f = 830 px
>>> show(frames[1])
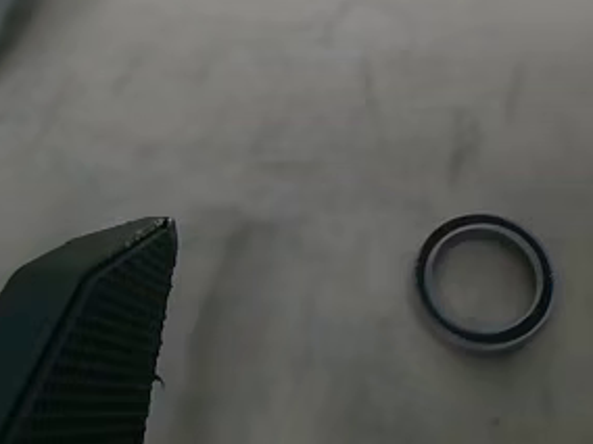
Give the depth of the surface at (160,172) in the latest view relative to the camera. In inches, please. 4.9 inches, roughly.
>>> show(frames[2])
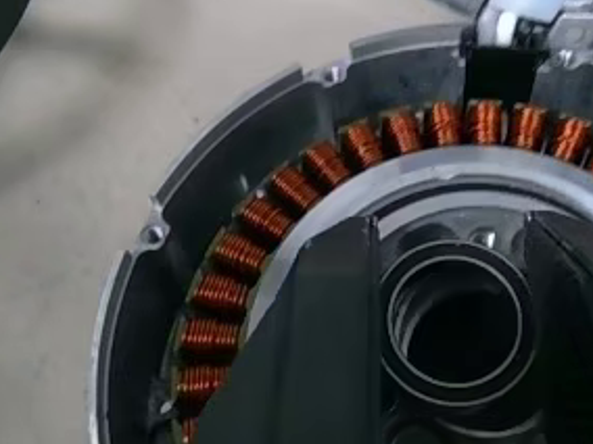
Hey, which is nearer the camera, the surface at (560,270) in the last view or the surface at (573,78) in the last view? I'd say the surface at (560,270) in the last view.
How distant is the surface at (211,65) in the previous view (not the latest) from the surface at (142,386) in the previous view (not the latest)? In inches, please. Approximately 2.3 inches.
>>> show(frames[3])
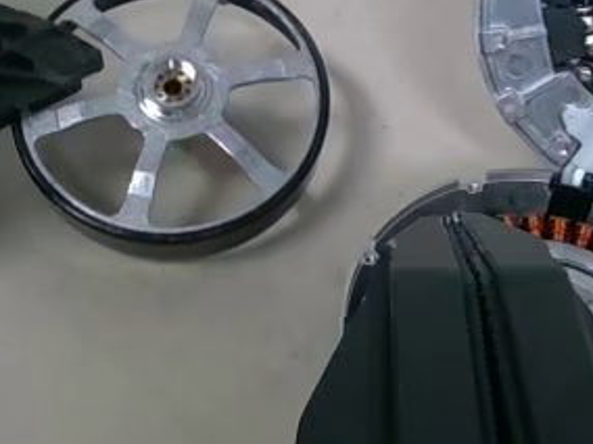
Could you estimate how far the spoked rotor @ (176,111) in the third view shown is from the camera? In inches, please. About 8.4 inches.
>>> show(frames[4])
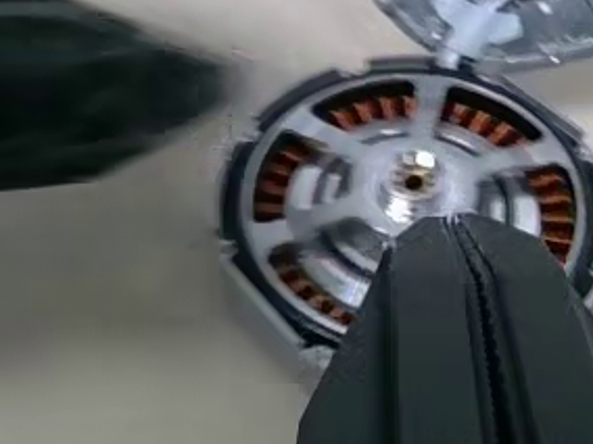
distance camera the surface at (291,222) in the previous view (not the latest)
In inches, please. About 8.7 inches from the camera.
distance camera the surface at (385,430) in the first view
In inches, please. Looks like 4.2 inches.
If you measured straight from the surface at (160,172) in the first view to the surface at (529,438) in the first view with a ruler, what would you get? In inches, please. ~2.5 inches
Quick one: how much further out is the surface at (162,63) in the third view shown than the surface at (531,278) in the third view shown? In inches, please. That's about 5.5 inches.
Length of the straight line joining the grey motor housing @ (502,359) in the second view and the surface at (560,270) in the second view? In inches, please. Around 0.6 inches, point to point.
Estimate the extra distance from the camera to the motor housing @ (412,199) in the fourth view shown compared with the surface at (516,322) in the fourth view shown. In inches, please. 4.3 inches behind.
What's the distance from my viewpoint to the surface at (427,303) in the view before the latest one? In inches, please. It's 2.9 inches away.
